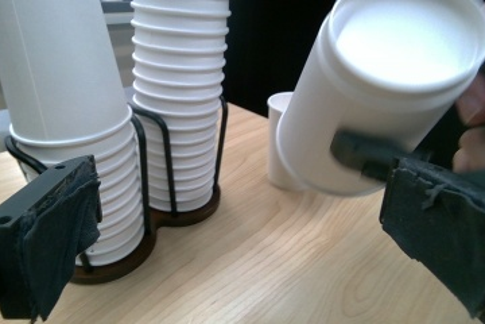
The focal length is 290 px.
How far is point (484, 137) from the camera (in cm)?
16.1
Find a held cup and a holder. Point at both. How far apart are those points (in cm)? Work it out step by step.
Held cup: at (388, 95), depth ≈ 11.9 cm
Holder: at (169, 168), depth ≈ 28.5 cm
Difference in the image plane ≈ 11.8 cm
Depth difference = 28.5 − 11.9 = 16.6 cm
Distance = √(difference in the image plane² + depth difference²) = √(11.8² + 16.6²) = 20.4 cm
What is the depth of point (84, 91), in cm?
18.6
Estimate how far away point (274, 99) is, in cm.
37.3
